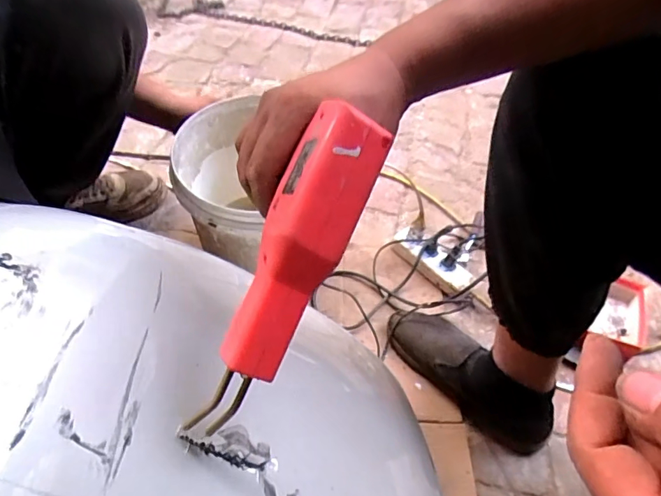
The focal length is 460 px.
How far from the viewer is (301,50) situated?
1440mm

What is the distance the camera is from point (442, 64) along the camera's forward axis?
0.329 meters

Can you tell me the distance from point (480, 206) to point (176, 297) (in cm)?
80.1

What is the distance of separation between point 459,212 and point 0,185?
0.813 metres

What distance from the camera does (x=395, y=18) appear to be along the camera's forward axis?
64.83 inches

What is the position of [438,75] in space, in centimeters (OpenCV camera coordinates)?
(7.8, -12.5, 33.5)

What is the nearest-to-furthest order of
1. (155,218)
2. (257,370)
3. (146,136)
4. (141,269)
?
(257,370) < (141,269) < (155,218) < (146,136)

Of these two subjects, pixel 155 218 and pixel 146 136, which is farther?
pixel 146 136

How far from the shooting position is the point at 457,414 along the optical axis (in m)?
0.700

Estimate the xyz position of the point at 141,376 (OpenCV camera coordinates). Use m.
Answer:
(-0.116, 0.079, 0.284)

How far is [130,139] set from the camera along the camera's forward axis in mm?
1086

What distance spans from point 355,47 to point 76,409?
1477 mm

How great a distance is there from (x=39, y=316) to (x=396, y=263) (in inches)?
26.76

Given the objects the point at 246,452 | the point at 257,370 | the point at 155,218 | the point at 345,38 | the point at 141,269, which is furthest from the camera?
the point at 345,38

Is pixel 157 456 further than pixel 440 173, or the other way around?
pixel 440 173

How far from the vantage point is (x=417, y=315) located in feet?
2.526

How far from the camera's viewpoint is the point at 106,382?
10.35 inches

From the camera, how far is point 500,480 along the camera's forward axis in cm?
65.5

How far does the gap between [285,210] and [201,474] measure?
168 millimetres

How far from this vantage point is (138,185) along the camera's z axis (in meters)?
0.902

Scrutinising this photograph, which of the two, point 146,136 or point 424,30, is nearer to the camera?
point 424,30

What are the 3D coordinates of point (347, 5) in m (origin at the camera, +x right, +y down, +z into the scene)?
(0.059, -0.864, 1.651)
